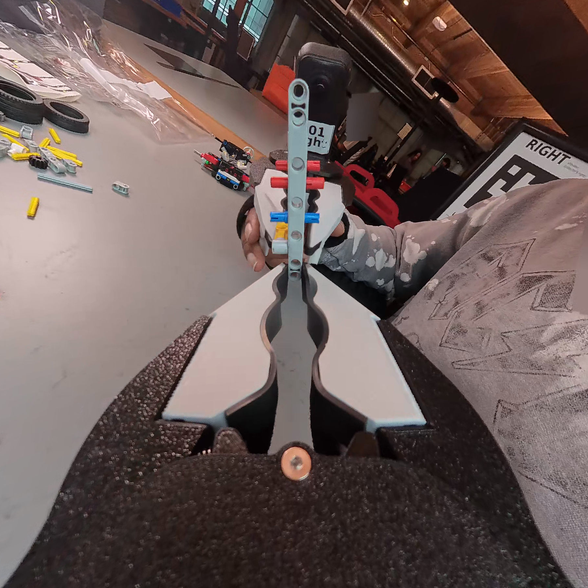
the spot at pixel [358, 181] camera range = 137.1 centimeters
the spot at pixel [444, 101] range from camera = 496.6 centimeters
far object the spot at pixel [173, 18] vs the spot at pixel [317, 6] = the spot at pixel [317, 6]
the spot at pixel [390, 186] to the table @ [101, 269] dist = 491.7 centimeters
